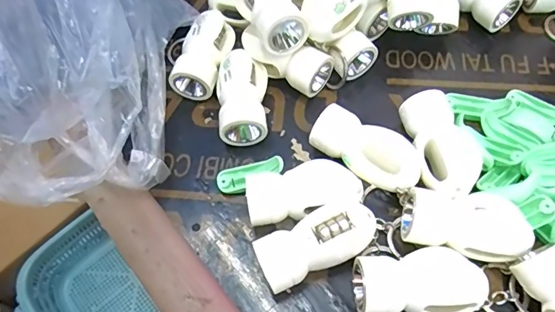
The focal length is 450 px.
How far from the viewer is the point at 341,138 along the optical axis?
271mm

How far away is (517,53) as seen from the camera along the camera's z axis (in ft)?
1.058

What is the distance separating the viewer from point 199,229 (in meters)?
0.271

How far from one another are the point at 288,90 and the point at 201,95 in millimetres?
60

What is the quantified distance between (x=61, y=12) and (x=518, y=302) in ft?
0.962

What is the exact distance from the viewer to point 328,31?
0.285 metres

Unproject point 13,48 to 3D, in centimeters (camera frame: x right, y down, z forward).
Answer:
(-14.5, -5.9, 24.9)

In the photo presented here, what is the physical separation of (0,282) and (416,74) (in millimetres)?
852

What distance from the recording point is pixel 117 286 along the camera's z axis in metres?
0.839

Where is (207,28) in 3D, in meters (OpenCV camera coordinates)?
(-0.048, -0.088, 0.311)

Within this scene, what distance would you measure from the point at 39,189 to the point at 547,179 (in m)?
0.266

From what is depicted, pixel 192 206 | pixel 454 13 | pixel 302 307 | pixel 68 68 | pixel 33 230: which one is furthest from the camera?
pixel 33 230

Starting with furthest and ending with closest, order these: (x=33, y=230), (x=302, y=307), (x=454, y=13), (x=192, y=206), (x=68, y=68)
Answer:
1. (x=33, y=230)
2. (x=454, y=13)
3. (x=192, y=206)
4. (x=302, y=307)
5. (x=68, y=68)

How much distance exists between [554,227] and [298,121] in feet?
0.529

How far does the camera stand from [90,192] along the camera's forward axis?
0.270 m

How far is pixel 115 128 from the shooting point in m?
0.218

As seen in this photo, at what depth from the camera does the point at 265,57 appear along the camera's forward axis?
30.3cm

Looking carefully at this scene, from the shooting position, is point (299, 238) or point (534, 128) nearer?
point (299, 238)

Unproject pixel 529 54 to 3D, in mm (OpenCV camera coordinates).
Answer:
(179, -72, 322)

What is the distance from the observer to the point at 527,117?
287 millimetres

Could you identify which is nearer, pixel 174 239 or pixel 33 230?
pixel 174 239

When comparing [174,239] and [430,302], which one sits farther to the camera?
[174,239]

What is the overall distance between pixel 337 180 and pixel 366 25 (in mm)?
122
